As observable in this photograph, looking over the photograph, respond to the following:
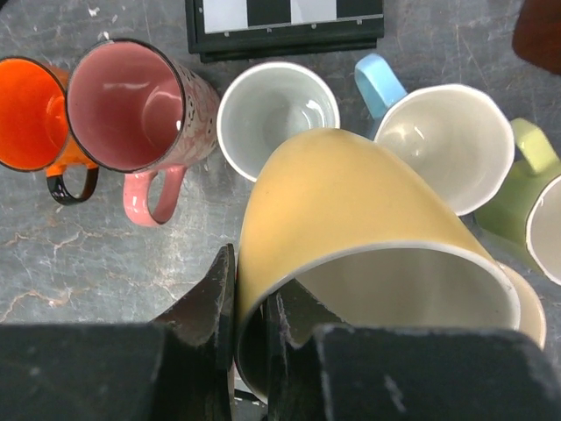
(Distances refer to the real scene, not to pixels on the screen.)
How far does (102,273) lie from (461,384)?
0.417m

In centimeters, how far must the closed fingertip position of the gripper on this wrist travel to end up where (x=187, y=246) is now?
24.5

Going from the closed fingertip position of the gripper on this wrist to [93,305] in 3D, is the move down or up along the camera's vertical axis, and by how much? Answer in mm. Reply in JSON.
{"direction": "down", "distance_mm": 86}

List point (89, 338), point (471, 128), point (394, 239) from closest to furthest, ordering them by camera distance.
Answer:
point (89, 338) → point (394, 239) → point (471, 128)

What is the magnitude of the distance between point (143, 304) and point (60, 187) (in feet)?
0.509

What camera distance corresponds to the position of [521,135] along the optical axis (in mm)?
241

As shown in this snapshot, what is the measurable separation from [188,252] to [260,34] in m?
0.213

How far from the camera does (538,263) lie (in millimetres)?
237

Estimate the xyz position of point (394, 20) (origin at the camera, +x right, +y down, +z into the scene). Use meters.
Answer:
(0.097, -0.163, 0.331)

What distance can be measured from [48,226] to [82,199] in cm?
10.3

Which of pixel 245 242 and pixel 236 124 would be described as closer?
pixel 245 242

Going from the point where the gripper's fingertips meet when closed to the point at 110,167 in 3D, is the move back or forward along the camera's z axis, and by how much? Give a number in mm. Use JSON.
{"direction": "forward", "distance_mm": 101}

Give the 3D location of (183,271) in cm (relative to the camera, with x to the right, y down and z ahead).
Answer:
(-10.0, 6.3, 38.3)

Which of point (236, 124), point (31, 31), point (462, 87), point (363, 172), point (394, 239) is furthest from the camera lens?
point (31, 31)

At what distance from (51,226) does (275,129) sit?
260 mm

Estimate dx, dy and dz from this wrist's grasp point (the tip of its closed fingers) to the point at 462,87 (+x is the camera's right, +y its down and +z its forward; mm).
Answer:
(119, -90, 81)

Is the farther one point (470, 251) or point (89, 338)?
point (470, 251)

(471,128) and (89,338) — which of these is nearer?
(89,338)

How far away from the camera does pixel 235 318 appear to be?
79mm

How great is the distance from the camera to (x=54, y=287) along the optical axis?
15.70 inches

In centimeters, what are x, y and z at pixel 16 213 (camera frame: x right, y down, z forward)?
(-28.5, 0.3, 38.9)

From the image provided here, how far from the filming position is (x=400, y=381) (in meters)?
0.032

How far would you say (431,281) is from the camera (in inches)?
5.64

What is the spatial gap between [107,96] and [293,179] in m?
0.216

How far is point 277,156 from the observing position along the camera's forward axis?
154 millimetres

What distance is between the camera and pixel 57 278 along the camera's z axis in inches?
15.62

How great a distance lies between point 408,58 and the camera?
335mm
